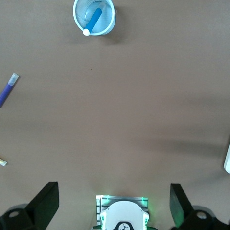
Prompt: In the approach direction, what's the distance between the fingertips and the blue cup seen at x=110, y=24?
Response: approx. 282 millimeters

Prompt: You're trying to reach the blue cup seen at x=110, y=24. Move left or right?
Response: left

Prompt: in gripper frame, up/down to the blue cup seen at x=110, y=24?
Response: 236 millimeters up

